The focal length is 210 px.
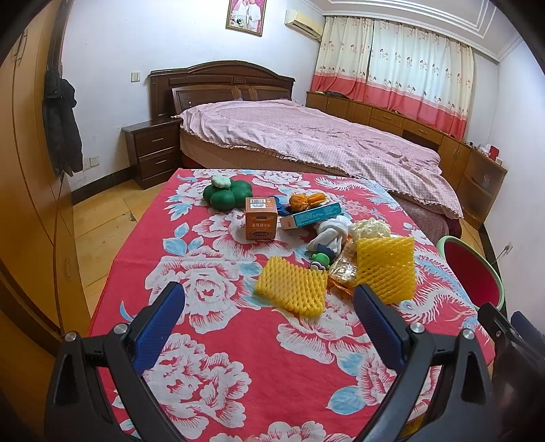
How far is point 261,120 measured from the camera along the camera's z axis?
1482 millimetres

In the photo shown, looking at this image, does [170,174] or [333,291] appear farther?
[170,174]

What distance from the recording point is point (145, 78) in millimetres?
1245

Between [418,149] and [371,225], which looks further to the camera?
[418,149]

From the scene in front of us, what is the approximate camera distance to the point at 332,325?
8.17 inches

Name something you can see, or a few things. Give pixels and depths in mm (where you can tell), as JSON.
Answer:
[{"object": "flat yellow foam net", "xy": [290, 289]}, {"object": "table", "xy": [238, 340], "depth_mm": 189}, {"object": "orange box", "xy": [261, 219], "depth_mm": 291}, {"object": "crumpled wrapper", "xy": [342, 272], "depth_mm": 250}, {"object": "blue-green flat box", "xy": [310, 216], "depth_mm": 303}, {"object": "small green toy", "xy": [320, 260], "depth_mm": 263}]

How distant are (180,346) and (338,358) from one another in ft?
0.533

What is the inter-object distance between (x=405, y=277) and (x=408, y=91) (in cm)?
345.8

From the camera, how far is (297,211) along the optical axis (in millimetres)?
356

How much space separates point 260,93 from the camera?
2.201 m

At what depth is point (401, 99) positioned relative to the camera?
229.9 centimetres

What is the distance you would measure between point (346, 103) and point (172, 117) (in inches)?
100.54

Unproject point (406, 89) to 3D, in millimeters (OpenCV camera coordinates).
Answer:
(2070, -2058, 2177)

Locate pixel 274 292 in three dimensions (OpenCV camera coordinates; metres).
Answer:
(0.005, 0.076, 0.228)

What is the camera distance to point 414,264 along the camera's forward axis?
8.10 inches

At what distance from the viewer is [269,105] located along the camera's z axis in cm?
200.4

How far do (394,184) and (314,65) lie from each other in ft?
10.789

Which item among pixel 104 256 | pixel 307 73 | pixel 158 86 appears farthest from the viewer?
pixel 307 73
